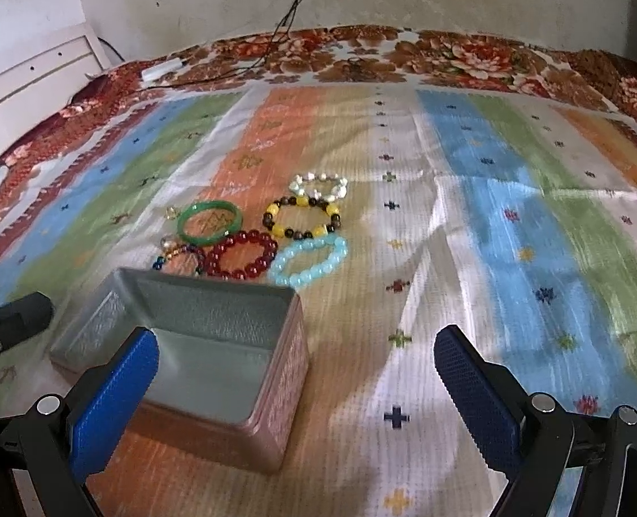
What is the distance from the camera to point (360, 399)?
0.668 feet

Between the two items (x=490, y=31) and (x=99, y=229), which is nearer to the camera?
(x=99, y=229)

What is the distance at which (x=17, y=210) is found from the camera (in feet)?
1.436

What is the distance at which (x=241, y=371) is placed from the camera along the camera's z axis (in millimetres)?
230

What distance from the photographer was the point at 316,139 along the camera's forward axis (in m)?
0.501

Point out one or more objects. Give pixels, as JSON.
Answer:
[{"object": "yellow-and-dark bead bracelet", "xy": [304, 219]}, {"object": "white bead bracelet", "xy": [322, 186]}, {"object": "red bead bracelet", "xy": [247, 254]}, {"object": "green bangle", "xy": [209, 223]}, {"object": "light blue bead bracelet", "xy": [309, 259]}, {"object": "multicoloured bead bracelet", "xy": [179, 255]}]

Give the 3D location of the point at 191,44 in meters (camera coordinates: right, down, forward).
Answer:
(-0.445, -0.758, 1.003)

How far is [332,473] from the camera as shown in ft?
0.550

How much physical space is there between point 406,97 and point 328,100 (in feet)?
0.523

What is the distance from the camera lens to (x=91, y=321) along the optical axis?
19.6 cm

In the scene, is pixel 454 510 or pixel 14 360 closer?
pixel 454 510

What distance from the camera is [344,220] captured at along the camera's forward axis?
0.355m

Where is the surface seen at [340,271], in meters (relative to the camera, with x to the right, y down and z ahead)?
(0.020, 0.012, 0.304)

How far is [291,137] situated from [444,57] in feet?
1.974

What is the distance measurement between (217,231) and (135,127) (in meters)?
0.473

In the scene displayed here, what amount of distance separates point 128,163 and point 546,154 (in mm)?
687

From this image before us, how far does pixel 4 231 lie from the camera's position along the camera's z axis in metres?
0.390
